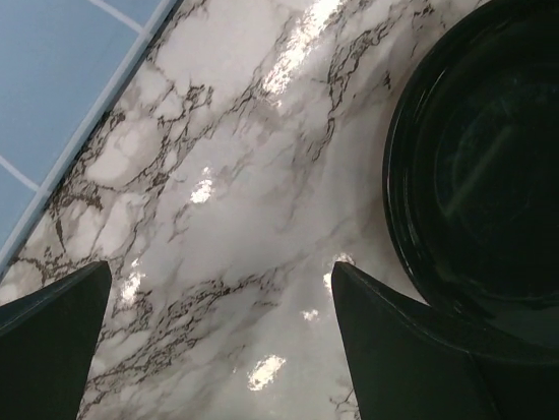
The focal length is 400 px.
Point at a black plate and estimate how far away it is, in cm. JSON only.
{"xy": [472, 160], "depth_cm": 17.3}
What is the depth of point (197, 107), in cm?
18.1
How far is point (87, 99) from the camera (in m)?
0.174
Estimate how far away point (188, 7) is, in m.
0.176
